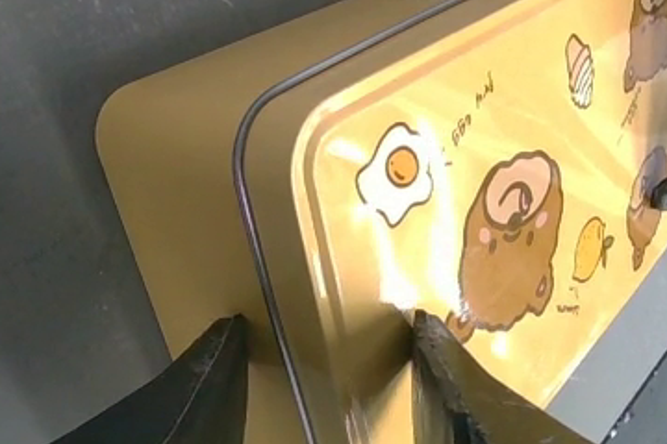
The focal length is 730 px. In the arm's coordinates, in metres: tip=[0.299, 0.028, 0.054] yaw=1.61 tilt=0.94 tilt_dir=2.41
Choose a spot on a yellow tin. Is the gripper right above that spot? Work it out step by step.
Yellow tin: pixel (447, 143)
Where the gripper would land: (327, 334)
Error right in the image ~ 0.019 m
Error up in the image ~ 0.038 m
Image right, in the arm's axes = (cos(yaw), sin(yaw)) = (cos(1.61), sin(1.61)) = (-0.039, 0.999)
Image up, in the arm's axes = (-sin(yaw), cos(yaw)) = (-0.999, -0.039)
Move = error right * image right + error up * image up = 0.019 * (-0.039, 0.999) + 0.038 * (-0.999, -0.039) = (-0.039, 0.017) m
Target = tip + move = (0.299, 0.028) + (-0.039, 0.017) = (0.260, 0.045) m
Length of the move = sqrt((-0.039)**2 + 0.017**2) = 0.043 m
Lined up (within 0.02 m)? 0.043 >= 0.02, so no
